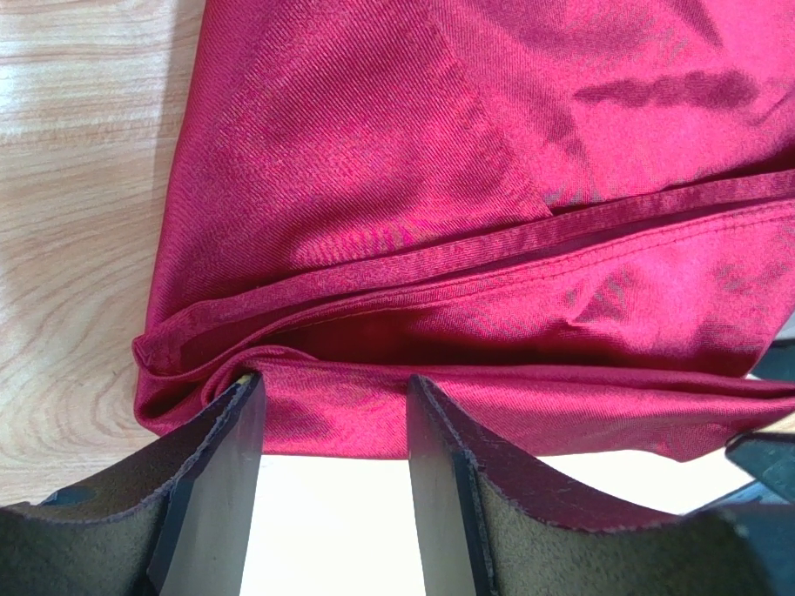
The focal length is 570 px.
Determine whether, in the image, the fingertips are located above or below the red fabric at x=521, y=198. Below.
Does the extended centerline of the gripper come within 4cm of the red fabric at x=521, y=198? No.
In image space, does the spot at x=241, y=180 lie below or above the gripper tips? Above.
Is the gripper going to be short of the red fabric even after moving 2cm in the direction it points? Yes.
